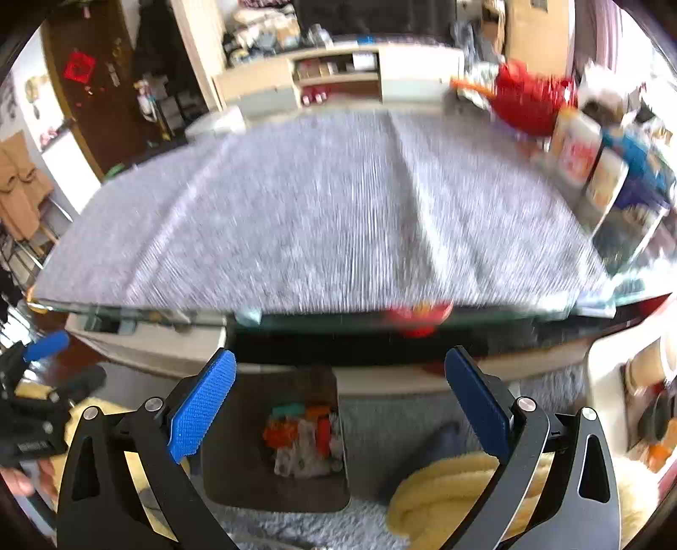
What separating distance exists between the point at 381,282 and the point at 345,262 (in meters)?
0.03

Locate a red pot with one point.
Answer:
[533,102]

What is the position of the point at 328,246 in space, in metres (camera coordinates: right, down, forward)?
(-0.008, -0.027, 0.221)

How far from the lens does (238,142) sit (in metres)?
0.40

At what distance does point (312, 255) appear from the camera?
0.22 meters

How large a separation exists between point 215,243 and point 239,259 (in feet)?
0.14

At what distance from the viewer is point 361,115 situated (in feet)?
1.31

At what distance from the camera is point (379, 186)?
263 mm

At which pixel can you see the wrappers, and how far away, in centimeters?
(303, 436), 43.6 centimeters

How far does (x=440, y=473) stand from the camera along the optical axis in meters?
0.25

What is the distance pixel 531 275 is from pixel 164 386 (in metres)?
0.78

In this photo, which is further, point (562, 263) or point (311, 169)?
point (311, 169)

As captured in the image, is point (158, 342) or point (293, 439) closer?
point (158, 342)

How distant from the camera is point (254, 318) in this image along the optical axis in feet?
0.62

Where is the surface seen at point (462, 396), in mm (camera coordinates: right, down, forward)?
(49, 46, 87)

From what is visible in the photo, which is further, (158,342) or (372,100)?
(372,100)

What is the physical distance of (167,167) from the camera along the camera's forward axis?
1.334 ft

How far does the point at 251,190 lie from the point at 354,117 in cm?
24.4

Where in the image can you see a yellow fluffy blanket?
(449, 495)

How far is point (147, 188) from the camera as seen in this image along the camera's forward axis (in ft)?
1.22
